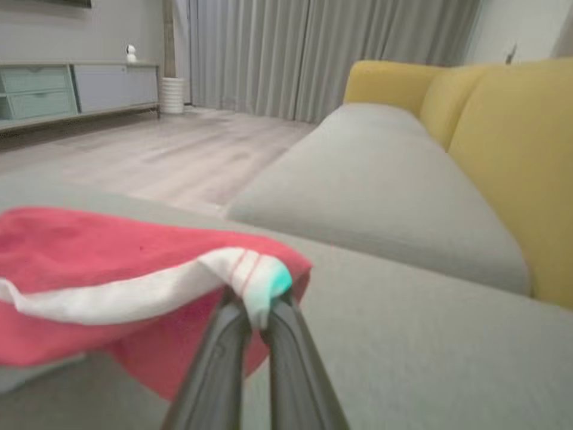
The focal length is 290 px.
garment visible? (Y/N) Y
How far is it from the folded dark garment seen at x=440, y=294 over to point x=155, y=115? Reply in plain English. I don't see a folded dark garment.
